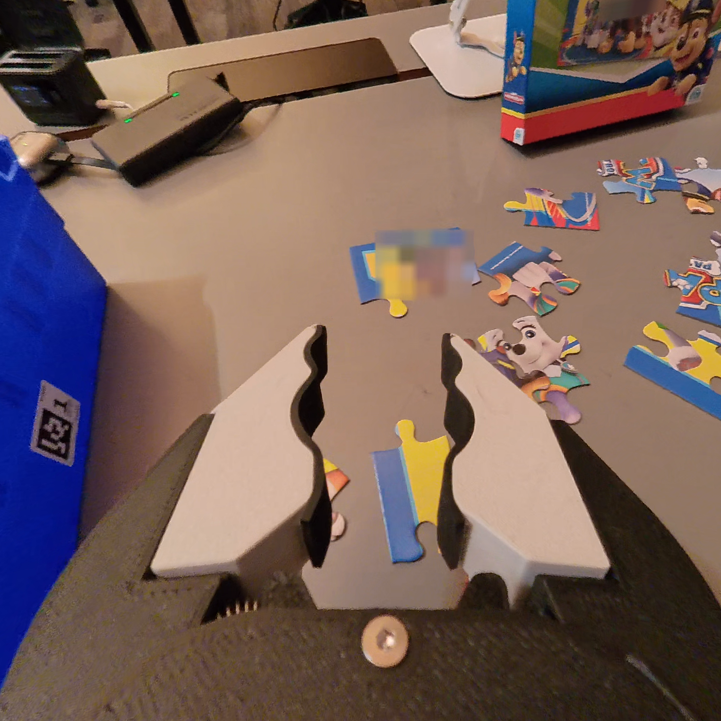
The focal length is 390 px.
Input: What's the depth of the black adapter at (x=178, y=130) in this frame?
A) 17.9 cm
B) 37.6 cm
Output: B
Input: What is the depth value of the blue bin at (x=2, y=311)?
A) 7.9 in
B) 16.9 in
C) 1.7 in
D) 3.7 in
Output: A
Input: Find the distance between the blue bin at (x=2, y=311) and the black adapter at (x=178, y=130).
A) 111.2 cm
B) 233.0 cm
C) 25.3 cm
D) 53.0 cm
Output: C
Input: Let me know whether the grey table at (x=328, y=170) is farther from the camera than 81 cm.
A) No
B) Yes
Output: A
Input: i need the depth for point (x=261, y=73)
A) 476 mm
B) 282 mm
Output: A
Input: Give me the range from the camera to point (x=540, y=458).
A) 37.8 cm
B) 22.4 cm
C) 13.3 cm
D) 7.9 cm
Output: D
